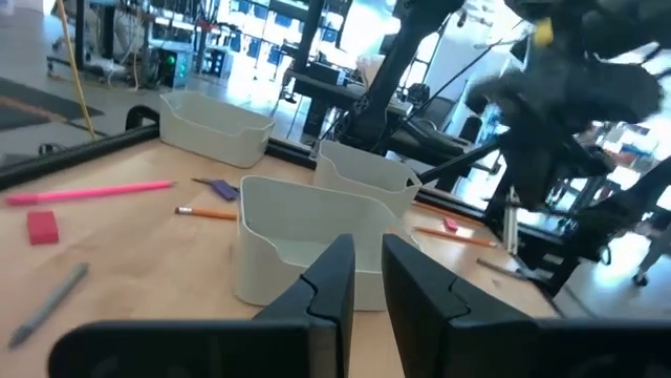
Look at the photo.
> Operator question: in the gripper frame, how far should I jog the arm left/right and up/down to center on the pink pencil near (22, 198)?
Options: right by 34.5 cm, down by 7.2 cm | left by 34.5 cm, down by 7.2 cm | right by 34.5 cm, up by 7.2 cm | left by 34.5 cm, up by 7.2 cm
left by 34.5 cm, down by 7.2 cm
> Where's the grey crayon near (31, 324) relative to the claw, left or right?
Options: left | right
left
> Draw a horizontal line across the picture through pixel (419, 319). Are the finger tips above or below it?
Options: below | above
above
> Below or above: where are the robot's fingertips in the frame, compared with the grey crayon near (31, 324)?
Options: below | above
above
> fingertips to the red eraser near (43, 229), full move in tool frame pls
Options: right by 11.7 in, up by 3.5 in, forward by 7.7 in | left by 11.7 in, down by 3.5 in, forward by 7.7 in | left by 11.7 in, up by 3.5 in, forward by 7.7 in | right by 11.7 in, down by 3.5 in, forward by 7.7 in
left by 11.7 in, down by 3.5 in, forward by 7.7 in
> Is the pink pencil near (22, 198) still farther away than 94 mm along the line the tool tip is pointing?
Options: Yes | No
Yes
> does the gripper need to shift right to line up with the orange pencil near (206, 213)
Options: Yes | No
No
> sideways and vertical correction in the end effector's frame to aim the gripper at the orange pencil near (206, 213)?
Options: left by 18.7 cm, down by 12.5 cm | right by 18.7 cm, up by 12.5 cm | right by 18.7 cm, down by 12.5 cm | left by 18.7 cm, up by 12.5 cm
left by 18.7 cm, down by 12.5 cm
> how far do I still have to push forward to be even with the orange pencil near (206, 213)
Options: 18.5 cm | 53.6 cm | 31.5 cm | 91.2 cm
31.5 cm
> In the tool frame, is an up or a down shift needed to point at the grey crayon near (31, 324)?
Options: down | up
down
